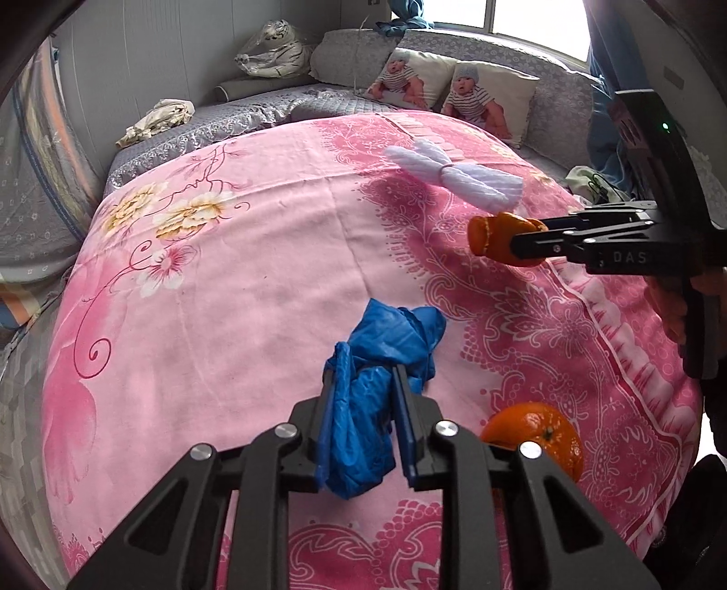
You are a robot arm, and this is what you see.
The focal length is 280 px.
Estimate depth: the spot at (293, 466). Give it in cm. Number only.
Answer:
6.5
Need depth of the spot at (345, 484) from the camera. Give it in cm. Number only.
Answer:
8.4
What's the distance between the spot at (379, 222) and the spot at (345, 484) in cm? Number only.
Answer:
21.0
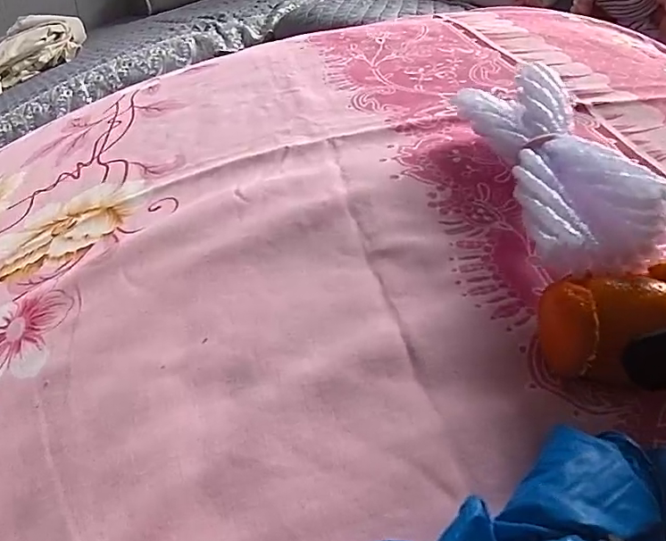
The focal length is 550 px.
Estimate depth: the spot at (407, 406). Give it in cm. Number only.
Answer:
16.4
Need depth of the spot at (319, 228) from the camera. Give it in cm. Number only.
Answer:
24.1
What's the distance between the spot at (287, 74) and the spot at (169, 31) in cm? Number only.
Answer:
113.1
